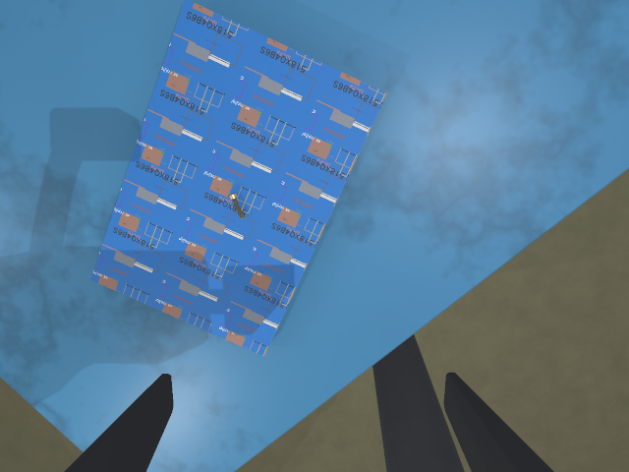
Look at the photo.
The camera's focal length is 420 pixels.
depth offset the point at x=548, y=306 relative to the point at x=331, y=76: 89 cm
the point at x=458, y=10 range from camera: 32 cm
the point at x=418, y=266 distance to camera: 36 cm
